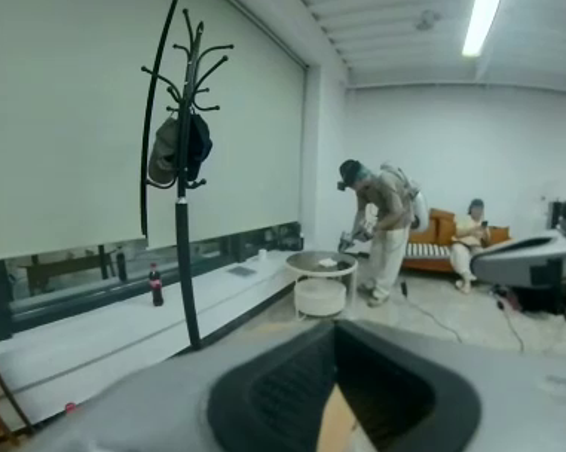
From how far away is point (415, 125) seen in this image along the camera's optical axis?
260.4 cm

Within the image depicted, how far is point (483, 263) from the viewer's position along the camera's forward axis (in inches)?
6.28

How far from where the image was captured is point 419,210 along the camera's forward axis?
1758 millimetres

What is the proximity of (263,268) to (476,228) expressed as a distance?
2.456 m

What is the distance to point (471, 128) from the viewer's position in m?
2.176

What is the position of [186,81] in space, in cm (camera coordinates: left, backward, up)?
(41.0, -79.2, 56.8)

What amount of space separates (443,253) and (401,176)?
1197mm

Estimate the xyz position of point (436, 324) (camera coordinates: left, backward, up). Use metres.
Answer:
(-1.165, -1.438, -0.813)

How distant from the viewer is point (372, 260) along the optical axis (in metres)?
1.930

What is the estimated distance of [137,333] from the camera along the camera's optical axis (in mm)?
1011

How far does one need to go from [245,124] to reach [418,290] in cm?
233.5

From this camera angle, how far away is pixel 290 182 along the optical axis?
7.865ft

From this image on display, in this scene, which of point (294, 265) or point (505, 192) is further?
point (505, 192)

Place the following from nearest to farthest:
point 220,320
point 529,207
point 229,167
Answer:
point 220,320 < point 229,167 < point 529,207

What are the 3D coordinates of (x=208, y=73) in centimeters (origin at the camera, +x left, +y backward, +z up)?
(30.6, -75.4, 57.1)

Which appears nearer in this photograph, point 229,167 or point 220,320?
point 220,320

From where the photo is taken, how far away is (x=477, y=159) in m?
2.203

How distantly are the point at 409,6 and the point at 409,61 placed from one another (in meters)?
1.047

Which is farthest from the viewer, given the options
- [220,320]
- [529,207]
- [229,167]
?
[529,207]

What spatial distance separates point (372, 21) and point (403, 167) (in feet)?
6.300

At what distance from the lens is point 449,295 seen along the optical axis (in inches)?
73.28

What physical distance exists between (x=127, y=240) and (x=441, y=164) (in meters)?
3.400
